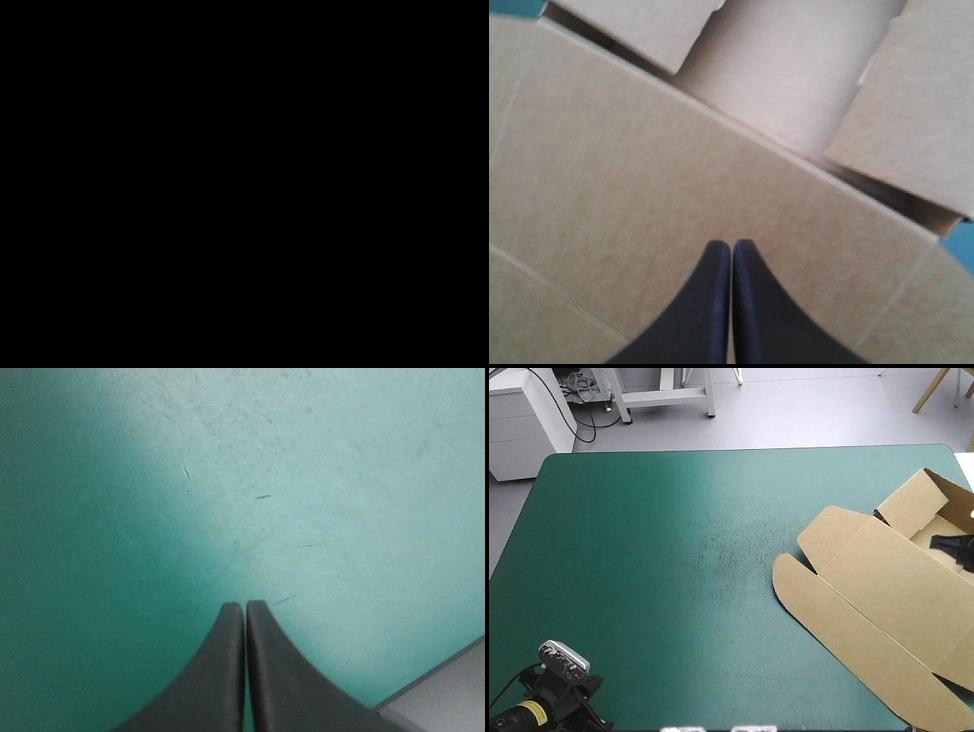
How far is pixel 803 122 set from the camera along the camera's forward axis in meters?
0.337

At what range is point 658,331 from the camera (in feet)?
0.249

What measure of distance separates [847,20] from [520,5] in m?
0.295

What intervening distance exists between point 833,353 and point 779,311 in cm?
1.6

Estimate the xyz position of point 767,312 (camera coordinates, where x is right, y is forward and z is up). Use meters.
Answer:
(0.007, 0.083, -0.025)

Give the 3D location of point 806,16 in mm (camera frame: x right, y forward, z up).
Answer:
(64, 353, 142)

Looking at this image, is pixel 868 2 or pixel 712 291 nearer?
pixel 712 291

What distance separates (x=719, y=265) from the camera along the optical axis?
0.334 feet

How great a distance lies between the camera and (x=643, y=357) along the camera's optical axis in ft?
0.219

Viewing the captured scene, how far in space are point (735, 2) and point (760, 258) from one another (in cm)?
30.2

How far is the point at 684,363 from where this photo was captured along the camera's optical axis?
6.5 cm

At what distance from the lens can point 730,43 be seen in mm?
356

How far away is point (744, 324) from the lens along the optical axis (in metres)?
0.082

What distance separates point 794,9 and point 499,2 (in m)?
0.272

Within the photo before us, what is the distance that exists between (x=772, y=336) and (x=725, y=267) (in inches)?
1.16

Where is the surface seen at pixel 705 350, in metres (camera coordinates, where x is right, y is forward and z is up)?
(-0.004, 0.069, -0.027)

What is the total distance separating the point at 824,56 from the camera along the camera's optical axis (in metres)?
0.345

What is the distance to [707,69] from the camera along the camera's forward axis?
35.6 centimetres
